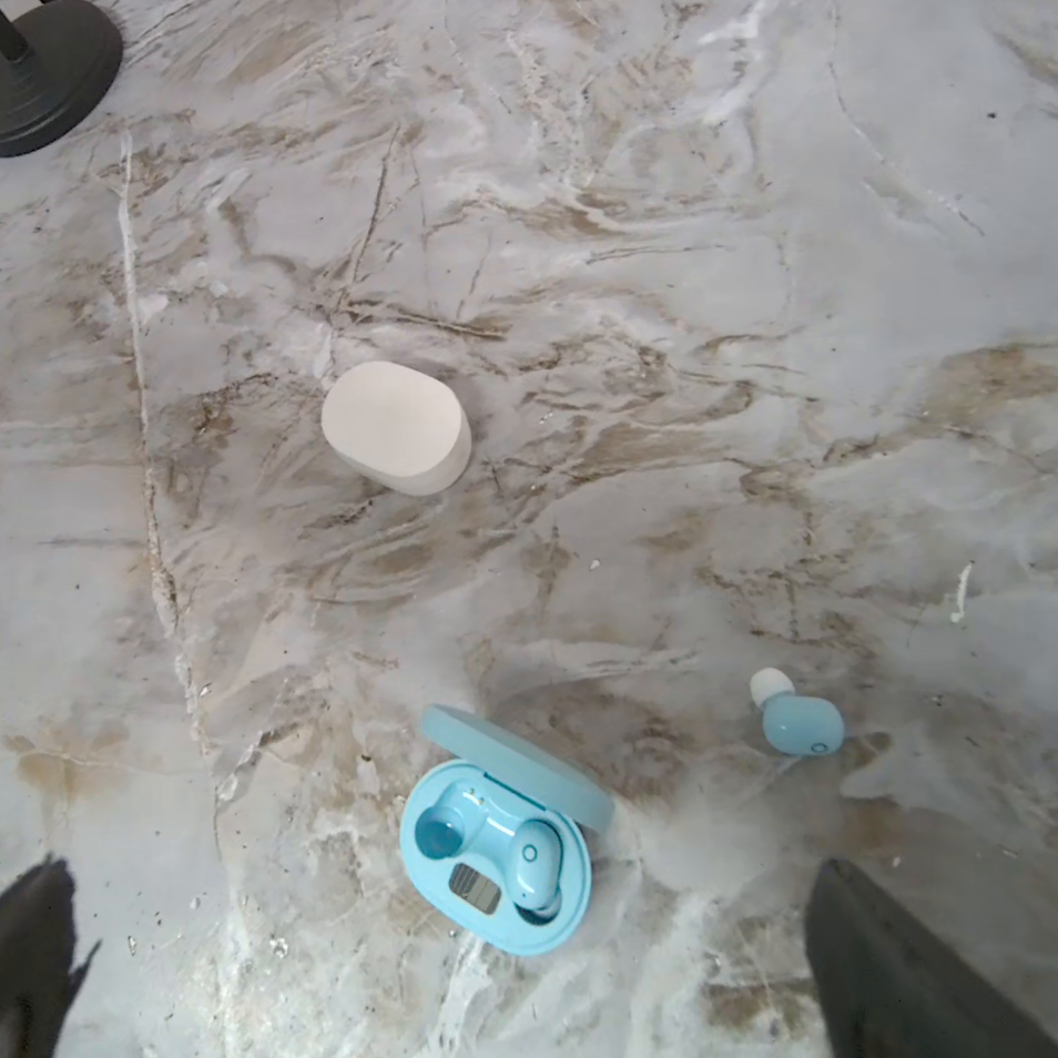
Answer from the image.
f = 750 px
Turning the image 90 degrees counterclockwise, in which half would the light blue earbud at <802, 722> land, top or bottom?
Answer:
top
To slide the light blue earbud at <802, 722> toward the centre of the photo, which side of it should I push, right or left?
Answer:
right
